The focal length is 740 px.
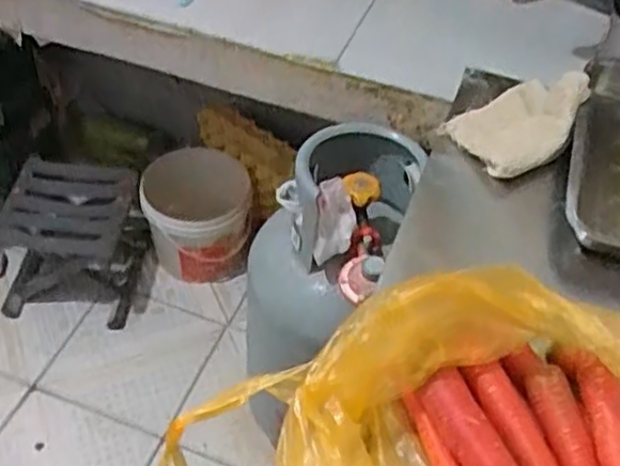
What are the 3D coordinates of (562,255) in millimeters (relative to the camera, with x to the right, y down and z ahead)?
(272, 25, 806)

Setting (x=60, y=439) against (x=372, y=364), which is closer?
(x=372, y=364)

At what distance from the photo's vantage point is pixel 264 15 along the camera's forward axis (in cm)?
119.0

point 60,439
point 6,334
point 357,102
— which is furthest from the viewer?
point 6,334

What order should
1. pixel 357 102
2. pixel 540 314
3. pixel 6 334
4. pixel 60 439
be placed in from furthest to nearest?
pixel 6 334 → pixel 60 439 → pixel 357 102 → pixel 540 314

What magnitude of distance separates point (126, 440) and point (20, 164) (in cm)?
64.0

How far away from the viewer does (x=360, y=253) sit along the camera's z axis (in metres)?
1.03

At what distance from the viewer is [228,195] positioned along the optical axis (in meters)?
1.69

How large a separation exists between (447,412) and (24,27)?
3.243 ft

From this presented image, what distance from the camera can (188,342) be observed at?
1633 mm

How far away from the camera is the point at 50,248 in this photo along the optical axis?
1.52 m

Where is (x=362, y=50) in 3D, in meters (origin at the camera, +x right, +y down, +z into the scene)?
(0.082, -0.283, 1.153)

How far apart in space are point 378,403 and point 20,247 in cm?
119.1

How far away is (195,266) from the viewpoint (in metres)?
1.69

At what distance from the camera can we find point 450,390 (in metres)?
0.61

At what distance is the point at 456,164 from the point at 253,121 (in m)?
0.70

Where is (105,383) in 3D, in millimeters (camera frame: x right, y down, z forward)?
(-420, 308, 1502)

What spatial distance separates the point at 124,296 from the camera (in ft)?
5.49

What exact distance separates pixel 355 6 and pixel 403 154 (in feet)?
0.89

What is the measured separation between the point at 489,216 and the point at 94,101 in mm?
1009

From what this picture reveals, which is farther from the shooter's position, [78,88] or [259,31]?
[78,88]

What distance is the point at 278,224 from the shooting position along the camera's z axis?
112.3 centimetres

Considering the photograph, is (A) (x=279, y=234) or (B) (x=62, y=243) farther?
(B) (x=62, y=243)
